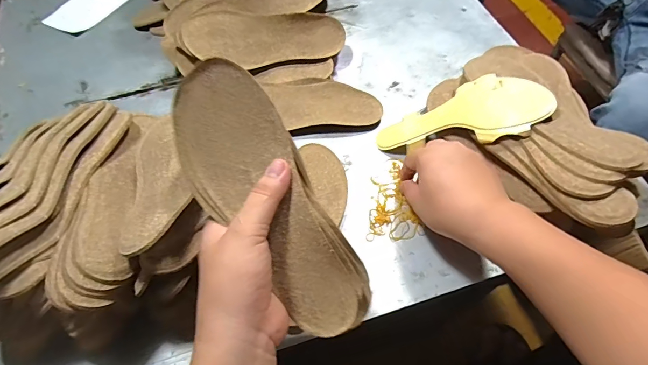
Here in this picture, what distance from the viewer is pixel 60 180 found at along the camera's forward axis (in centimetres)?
40.3

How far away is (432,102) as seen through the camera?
0.555 meters

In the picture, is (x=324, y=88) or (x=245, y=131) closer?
(x=245, y=131)

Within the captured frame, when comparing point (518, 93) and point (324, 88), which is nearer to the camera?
point (518, 93)

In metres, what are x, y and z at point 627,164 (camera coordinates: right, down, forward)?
(0.298, -0.018, 0.383)

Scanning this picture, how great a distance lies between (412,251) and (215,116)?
285 millimetres

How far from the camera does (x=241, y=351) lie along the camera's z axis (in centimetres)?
27.4

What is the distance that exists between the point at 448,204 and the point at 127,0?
0.764 meters

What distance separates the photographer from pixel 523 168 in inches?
17.18

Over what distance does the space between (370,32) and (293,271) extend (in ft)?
1.747

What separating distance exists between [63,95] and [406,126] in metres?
0.557

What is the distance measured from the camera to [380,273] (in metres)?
0.467

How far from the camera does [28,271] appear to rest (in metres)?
0.357

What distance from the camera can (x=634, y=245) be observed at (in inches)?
23.96

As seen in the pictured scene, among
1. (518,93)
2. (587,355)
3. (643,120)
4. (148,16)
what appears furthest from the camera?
(148,16)

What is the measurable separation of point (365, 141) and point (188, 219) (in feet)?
0.942

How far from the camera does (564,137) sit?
0.416 meters

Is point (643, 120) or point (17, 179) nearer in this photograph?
point (17, 179)

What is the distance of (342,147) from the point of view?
567 mm

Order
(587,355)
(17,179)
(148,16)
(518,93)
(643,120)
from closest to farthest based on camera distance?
1. (587,355)
2. (17,179)
3. (518,93)
4. (643,120)
5. (148,16)

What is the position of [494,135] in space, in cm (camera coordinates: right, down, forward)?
(19.9, -5.4, 45.5)

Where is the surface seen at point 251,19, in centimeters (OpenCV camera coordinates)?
(-11.2, -25.2, 60.1)

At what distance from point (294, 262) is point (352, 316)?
0.211ft
